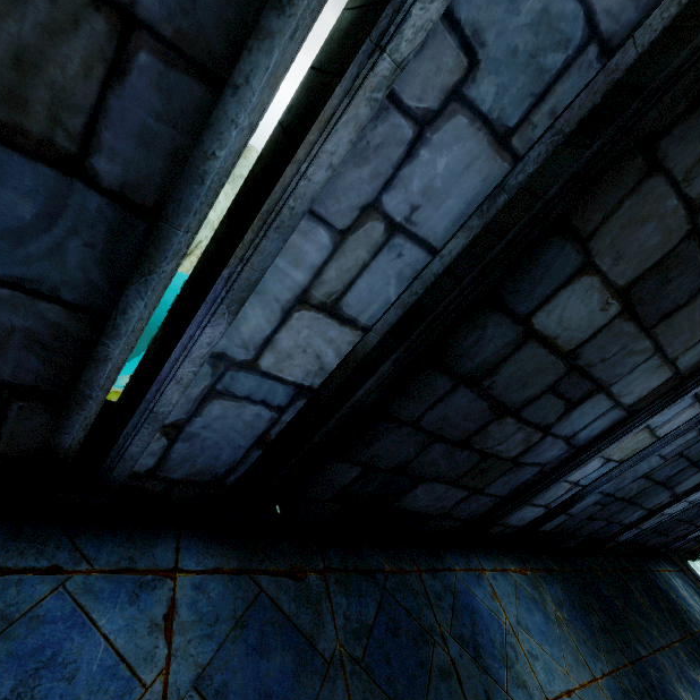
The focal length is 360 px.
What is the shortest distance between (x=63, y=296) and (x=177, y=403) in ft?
2.10

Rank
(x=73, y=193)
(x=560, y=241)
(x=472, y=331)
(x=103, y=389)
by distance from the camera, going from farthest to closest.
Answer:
(x=472, y=331)
(x=560, y=241)
(x=103, y=389)
(x=73, y=193)

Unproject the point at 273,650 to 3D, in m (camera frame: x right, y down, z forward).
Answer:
(-0.44, 1.71, 2.07)

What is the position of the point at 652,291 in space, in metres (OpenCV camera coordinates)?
(1.78, -0.34, 2.12)

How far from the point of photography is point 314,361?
1.78 metres

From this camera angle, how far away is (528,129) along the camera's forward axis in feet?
4.33

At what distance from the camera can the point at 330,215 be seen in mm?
1332

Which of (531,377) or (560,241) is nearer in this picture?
(560,241)

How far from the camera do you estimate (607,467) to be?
385 centimetres

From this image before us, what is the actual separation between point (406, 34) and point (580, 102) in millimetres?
711

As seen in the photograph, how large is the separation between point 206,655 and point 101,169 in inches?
88.1

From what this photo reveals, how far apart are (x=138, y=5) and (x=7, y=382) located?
137cm

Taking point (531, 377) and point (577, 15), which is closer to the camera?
point (577, 15)

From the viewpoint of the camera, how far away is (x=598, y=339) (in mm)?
2274

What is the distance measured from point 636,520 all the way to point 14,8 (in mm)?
8036

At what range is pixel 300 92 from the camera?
1.47 m

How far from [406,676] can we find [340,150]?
3165 mm

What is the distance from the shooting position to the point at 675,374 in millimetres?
2900

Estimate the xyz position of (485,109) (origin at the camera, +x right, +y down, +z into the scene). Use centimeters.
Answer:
(46, -83, 124)

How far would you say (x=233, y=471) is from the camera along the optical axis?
2161 millimetres

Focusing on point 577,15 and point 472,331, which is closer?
point 577,15

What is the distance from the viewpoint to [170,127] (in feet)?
3.42

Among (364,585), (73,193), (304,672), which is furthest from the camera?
(364,585)
